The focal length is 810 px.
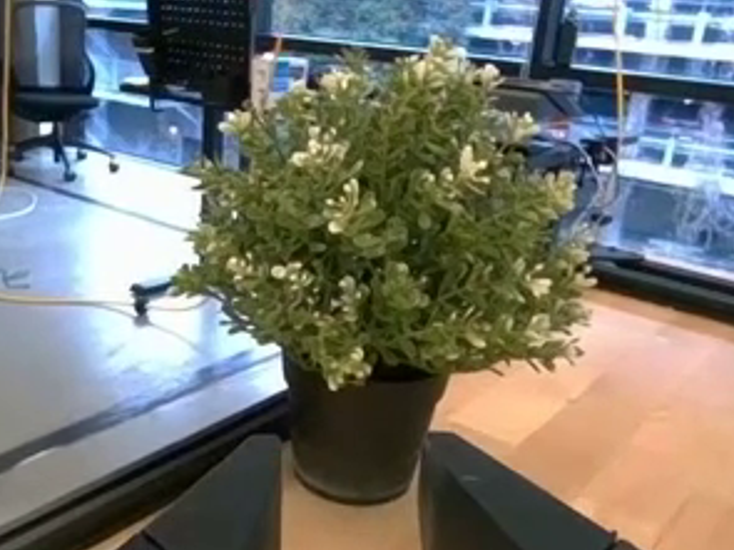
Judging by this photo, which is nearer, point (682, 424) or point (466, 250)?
point (466, 250)

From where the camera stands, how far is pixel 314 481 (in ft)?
1.34

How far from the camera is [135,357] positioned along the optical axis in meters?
2.40

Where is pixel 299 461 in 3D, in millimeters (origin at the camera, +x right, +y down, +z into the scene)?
(-36, 98, 415)

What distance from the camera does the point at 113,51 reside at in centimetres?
399.0

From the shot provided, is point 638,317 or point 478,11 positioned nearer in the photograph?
point 638,317

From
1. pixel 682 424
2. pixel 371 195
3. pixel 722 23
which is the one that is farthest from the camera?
pixel 722 23

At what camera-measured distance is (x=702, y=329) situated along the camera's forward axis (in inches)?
28.50

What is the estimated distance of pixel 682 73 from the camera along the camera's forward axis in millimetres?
2913

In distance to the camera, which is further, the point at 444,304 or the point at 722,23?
the point at 722,23

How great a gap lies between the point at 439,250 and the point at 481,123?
0.06 metres

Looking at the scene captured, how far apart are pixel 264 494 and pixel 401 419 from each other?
304 mm

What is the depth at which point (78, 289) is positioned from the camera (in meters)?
2.80

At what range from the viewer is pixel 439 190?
0.33m

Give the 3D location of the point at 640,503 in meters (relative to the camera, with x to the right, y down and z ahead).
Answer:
(0.146, 0.124, 0.443)

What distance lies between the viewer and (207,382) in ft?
7.52

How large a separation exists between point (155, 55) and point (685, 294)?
2039 millimetres

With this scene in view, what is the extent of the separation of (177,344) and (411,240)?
2282mm

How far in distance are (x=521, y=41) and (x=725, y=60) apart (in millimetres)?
721

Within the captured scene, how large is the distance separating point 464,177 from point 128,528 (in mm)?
218

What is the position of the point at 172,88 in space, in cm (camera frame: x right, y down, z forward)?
(-59.6, -56.6, 244.7)

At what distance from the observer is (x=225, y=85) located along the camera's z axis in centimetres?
231.4

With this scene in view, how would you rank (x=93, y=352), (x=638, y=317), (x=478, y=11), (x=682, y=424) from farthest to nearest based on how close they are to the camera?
(x=478, y=11) > (x=93, y=352) > (x=638, y=317) > (x=682, y=424)
